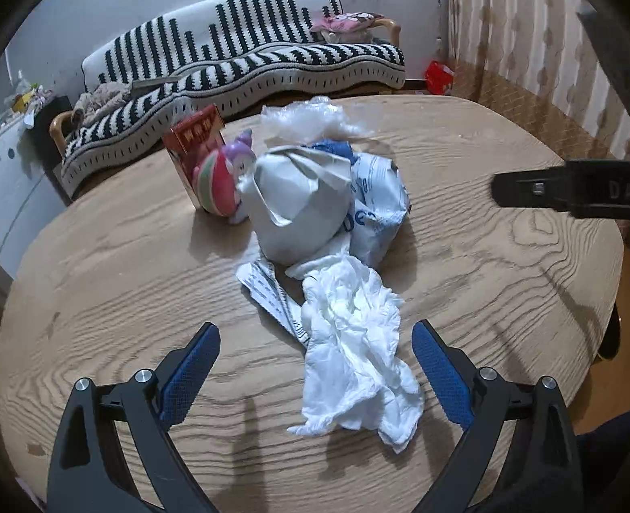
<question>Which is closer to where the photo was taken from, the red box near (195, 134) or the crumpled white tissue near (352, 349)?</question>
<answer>the crumpled white tissue</answer>
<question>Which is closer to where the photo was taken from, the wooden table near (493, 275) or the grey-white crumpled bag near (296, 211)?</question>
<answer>the grey-white crumpled bag</answer>
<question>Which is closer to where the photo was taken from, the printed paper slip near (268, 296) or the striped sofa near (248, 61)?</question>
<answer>the printed paper slip</answer>
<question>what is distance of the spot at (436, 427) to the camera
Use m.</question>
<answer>approx. 0.107m</answer>
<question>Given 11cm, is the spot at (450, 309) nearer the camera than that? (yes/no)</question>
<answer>no</answer>
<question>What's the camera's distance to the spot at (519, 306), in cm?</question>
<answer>approx. 14.3cm</answer>
